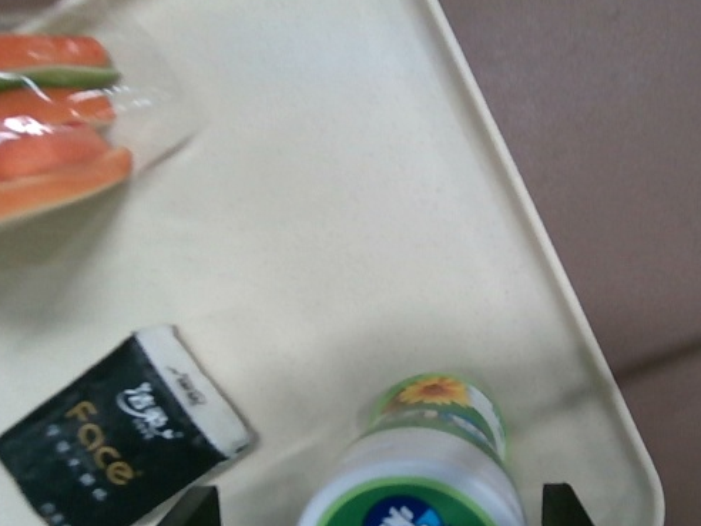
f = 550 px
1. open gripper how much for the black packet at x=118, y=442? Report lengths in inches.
It's about 2.0 in across.
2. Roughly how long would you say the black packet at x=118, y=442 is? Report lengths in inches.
It's about 2.9 in long.
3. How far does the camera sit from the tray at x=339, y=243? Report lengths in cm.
19.7 cm from the camera.
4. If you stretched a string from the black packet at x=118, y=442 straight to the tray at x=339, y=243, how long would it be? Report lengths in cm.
Straight line: 10.1 cm.
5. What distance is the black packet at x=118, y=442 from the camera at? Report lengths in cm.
Approximately 18.4 cm.
